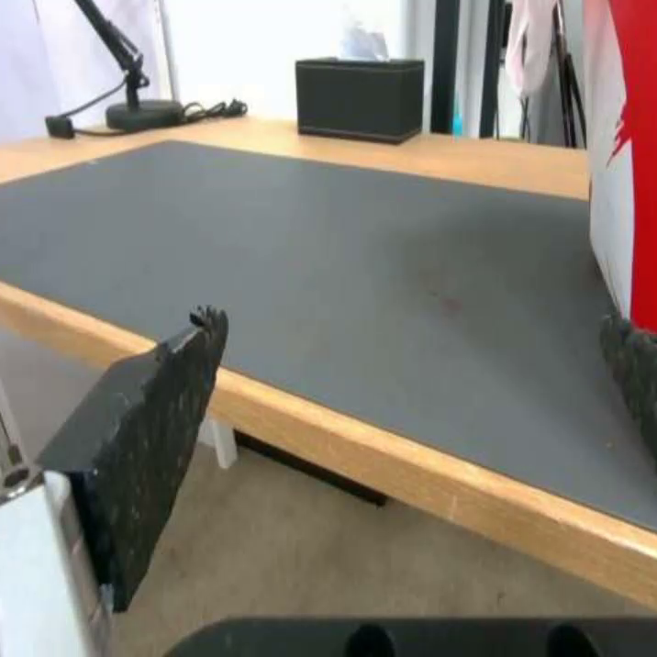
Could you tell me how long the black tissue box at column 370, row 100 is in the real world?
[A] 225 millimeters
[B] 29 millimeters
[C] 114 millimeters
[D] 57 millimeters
[A] 225 millimeters
